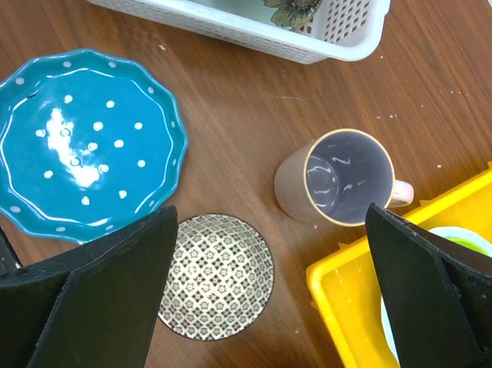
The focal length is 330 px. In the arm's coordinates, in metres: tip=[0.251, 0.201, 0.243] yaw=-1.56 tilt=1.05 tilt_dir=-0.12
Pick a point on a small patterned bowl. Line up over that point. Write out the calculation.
Small patterned bowl: pixel (215, 276)
Going straight down, the gripper lands at: (231, 219)
Offset right in the picture ≈ -0.014 m
Offset up in the picture ≈ -0.053 m
Picture right, in the arm's axes = (cos(yaw), sin(yaw)) = (cos(-1.56), sin(-1.56)) = (0.011, -1.000)
Picture up, in the arm's axes = (-sin(yaw), cos(yaw)) = (1.000, 0.011)
Move = offset right × picture right + offset up × picture up = -0.014 × (0.011, -1.000) + (-0.053) × (1.000, 0.011) = (-0.053, 0.013) m
Goal = tip + move = (0.251, 0.201) + (-0.053, 0.013) = (0.198, 0.214) m
Length of the move = √((-0.053)² + 0.013²) = 0.055 m
Lined up before the move (within 0.02 m)? 0.055 ≥ 0.02, so no
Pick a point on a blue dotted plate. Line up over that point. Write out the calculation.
Blue dotted plate: pixel (87, 143)
Going straight down, the gripper lands at: (231, 219)
Offset right in the picture ≈ -0.147 m
Offset up in the picture ≈ 0.079 m
Picture right, in the arm's axes = (cos(yaw), sin(yaw)) = (cos(-1.56), sin(-1.56)) = (0.011, -1.000)
Picture up, in the arm's axes = (-sin(yaw), cos(yaw)) = (1.000, 0.011)
Move = offset right × picture right + offset up × picture up = -0.147 × (0.011, -1.000) + 0.079 × (1.000, 0.011) = (0.077, 0.148) m
Goal = tip + move = (0.251, 0.201) + (0.077, 0.148) = (0.328, 0.349) m
Length of the move = √(0.077² + 0.148²) = 0.167 m
Lined up before the move (within 0.02 m)? 0.167 ≥ 0.02, so no
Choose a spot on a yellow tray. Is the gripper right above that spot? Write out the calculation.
Yellow tray: pixel (334, 279)
Going straight down, the gripper lands at: (231, 219)
Offset right in the picture ≈ 0.129 m
Offset up in the picture ≈ -0.067 m
Picture right, in the arm's axes = (cos(yaw), sin(yaw)) = (cos(-1.56), sin(-1.56)) = (0.011, -1.000)
Picture up, in the arm's axes = (-sin(yaw), cos(yaw)) = (1.000, 0.011)
Move = offset right × picture right + offset up × picture up = 0.129 × (0.011, -1.000) + (-0.067) × (1.000, 0.011) = (-0.066, -0.130) m
Goal = tip + move = (0.251, 0.201) + (-0.066, -0.130) = (0.185, 0.071) m
Length of the move = √((-0.066)² + (-0.130)²) = 0.146 m
Lined up (within 0.02 m)? 0.146 ≥ 0.02, so no
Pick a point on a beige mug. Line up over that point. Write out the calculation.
Beige mug: pixel (338, 176)
Going straight down, the gripper lands at: (231, 219)
Offset right in the picture ≈ 0.129 m
Offset up in the picture ≈ 0.053 m
Picture right, in the arm's axes = (cos(yaw), sin(yaw)) = (cos(-1.56), sin(-1.56)) = (0.011, -1.000)
Picture up, in the arm's axes = (-sin(yaw), cos(yaw)) = (1.000, 0.011)
Move = offset right × picture right + offset up × picture up = 0.129 × (0.011, -1.000) + 0.053 × (1.000, 0.011) = (0.054, -0.128) m
Goal = tip + move = (0.251, 0.201) + (0.054, -0.128) = (0.305, 0.073) m
Length of the move = √(0.054² + (-0.128)²) = 0.139 m
Lined up before the move (within 0.02 m)? 0.139 ≥ 0.02, so no
